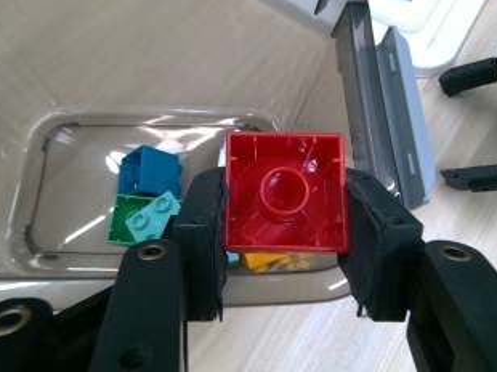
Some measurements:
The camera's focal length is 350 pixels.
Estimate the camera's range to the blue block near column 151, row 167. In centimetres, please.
23 cm

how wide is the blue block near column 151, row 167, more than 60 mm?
No

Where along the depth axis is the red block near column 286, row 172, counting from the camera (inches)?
4 in

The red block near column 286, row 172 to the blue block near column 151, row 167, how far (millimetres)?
153 mm

